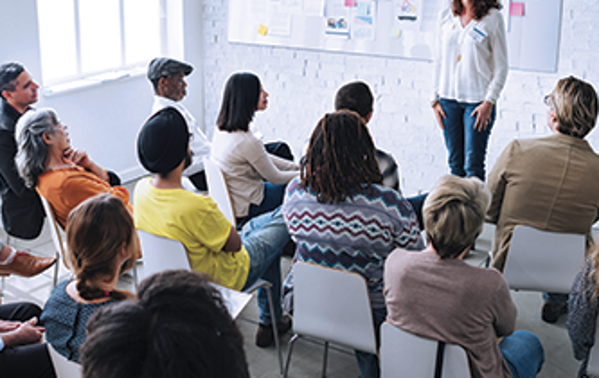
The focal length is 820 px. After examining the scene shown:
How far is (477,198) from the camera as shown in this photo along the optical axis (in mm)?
2531

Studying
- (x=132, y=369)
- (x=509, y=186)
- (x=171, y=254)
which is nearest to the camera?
(x=132, y=369)

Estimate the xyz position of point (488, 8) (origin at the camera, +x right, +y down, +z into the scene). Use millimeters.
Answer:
(1127, -1079, 4842)

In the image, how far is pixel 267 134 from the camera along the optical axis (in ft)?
22.4

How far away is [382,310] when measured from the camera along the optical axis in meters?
3.15

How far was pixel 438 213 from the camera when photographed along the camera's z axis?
8.14ft

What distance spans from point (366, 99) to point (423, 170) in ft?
7.43

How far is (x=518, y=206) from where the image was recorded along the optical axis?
3.56m

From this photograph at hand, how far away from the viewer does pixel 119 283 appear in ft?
15.0

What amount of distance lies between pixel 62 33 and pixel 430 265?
4335 mm

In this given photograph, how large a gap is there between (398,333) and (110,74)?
14.5 ft

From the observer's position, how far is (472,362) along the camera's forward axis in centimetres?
248

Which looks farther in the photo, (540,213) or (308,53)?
(308,53)

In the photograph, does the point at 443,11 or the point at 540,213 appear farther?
the point at 443,11

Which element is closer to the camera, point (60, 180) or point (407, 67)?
point (60, 180)

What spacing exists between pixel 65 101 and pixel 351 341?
361 centimetres

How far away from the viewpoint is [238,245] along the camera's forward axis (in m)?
3.23

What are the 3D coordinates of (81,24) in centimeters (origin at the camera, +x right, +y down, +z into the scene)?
(-166, -125, 613)

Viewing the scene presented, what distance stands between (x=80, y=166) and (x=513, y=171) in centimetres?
198

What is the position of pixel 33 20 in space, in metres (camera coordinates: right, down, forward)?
(-1.78, -1.12, 5.38)

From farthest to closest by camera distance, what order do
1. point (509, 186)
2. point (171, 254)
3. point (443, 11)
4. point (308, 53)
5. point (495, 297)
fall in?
point (308, 53) → point (443, 11) → point (509, 186) → point (171, 254) → point (495, 297)

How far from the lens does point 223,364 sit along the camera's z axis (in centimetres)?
161

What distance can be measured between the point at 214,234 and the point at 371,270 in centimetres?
60
